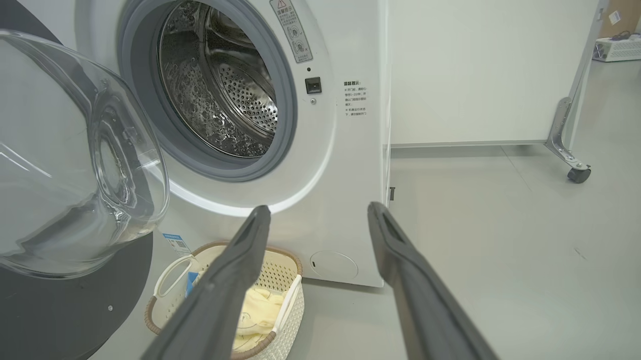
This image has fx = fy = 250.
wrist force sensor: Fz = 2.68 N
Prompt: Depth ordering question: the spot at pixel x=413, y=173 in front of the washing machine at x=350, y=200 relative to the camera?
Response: Nope.

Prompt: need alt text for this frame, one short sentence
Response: A gripper faces an open front-loading washing machine with a laundry basket on the floor below.

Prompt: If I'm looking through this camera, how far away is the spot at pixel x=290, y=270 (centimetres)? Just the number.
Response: 52.3

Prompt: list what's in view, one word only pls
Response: Laundry

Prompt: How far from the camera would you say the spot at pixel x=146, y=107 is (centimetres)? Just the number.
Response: 44.3

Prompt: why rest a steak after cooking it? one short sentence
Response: Resting lets the juices settle back into the meat so less runs out when you cut it.

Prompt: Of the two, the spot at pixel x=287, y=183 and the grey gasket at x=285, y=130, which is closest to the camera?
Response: grey gasket at x=285, y=130

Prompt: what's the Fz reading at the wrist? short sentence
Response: The wrist Fz reading is 2.68 N.

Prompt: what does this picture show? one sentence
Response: It shows two dark gripper fingers in front of a white front-loader with its round door open, a basket holding pale yellow cloth beneath it, and a wheeled white panel on the right.

